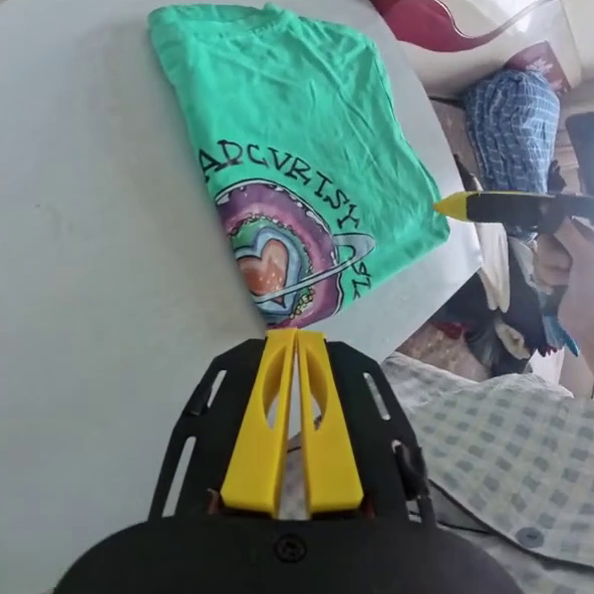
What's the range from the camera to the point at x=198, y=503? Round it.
5 centimetres
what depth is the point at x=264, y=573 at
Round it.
4 centimetres
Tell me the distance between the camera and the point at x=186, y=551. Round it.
4 centimetres
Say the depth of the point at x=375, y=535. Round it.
4 centimetres
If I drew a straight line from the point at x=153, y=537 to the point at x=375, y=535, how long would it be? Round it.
5 centimetres
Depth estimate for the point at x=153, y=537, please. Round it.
4 centimetres
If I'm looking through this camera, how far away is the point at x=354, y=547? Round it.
4 centimetres
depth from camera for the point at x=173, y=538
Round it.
4 centimetres
